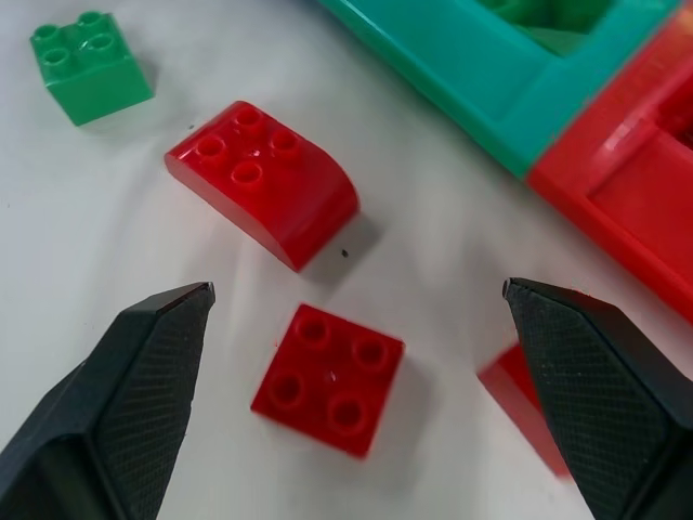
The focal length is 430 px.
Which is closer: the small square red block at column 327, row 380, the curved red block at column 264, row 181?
Should be the small square red block.
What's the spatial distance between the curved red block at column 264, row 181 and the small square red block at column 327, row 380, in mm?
Estimated: 61 mm.
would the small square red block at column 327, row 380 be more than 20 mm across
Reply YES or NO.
YES
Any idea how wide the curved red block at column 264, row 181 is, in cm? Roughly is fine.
I'd say 3 cm.
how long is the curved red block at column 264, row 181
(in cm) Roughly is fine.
Roughly 6 cm at its longest.
